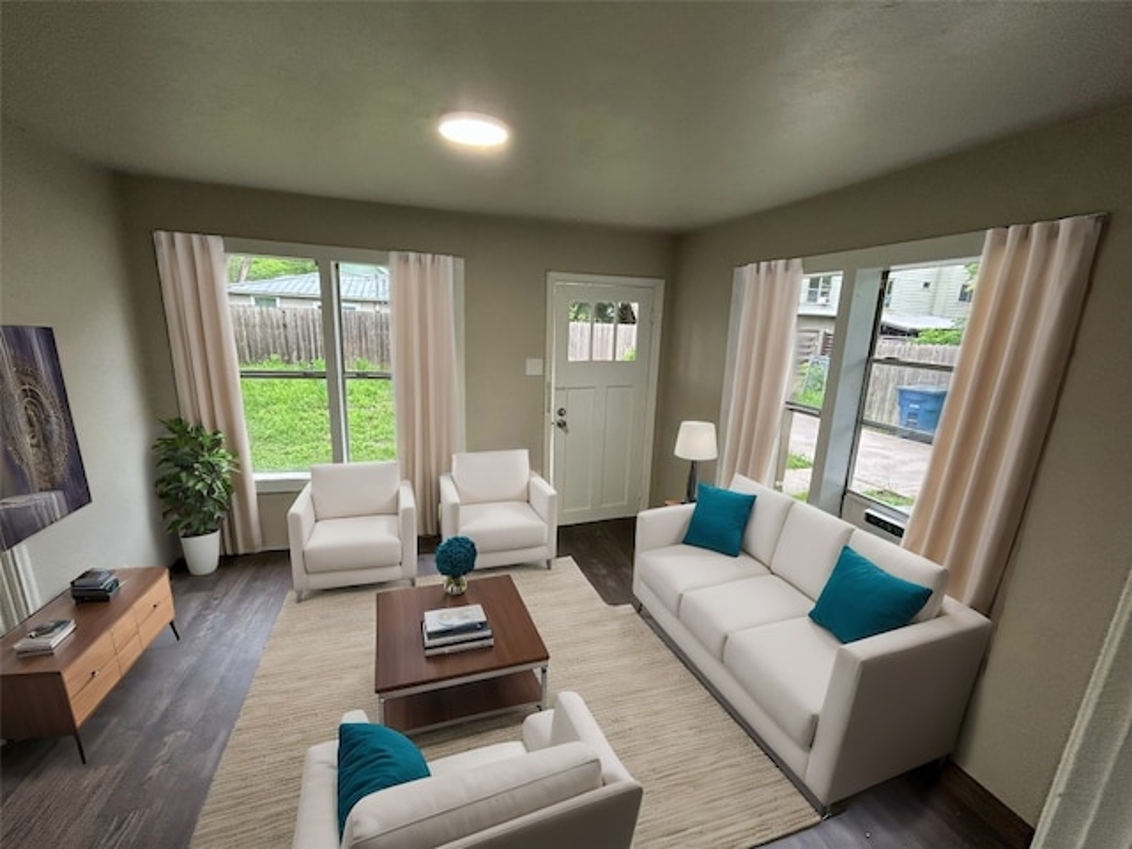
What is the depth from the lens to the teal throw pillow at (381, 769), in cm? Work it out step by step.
Edges: (342, 722), (342, 838)
Physical size across the view ~ 30.0 cm
Size in pixels = 838 - 722 = 116 px
Focal length ~ 480 px
Depth = focal length * physical size / size in pixels = 480 * 30.0 / 116 = 124.1 cm
